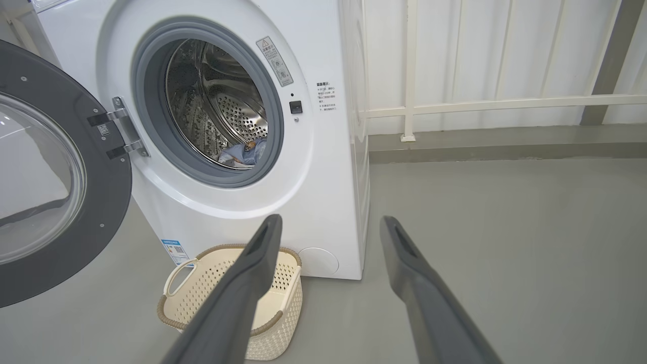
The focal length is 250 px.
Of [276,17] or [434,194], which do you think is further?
[434,194]

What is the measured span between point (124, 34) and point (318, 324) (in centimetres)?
67.2

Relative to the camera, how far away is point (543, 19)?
928 millimetres

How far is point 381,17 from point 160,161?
94.7 cm

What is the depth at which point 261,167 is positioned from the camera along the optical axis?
0.524m

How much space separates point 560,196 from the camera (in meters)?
0.800

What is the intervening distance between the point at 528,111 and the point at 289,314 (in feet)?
4.392

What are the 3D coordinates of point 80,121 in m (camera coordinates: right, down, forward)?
(-0.450, -0.110, 0.446)

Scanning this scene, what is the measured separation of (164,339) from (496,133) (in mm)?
1464

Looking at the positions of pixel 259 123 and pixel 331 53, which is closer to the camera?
pixel 331 53

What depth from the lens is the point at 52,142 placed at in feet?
1.349

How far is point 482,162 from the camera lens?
3.623 feet

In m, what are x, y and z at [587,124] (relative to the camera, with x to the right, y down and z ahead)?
(1.216, -0.258, 1.092)

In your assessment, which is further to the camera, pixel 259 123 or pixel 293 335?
pixel 259 123

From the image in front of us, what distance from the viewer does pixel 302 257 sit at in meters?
0.598

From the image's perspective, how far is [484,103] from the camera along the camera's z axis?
1087 millimetres

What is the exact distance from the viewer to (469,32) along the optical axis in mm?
994

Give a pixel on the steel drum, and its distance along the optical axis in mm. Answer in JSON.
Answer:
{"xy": [242, 151], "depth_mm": 662}
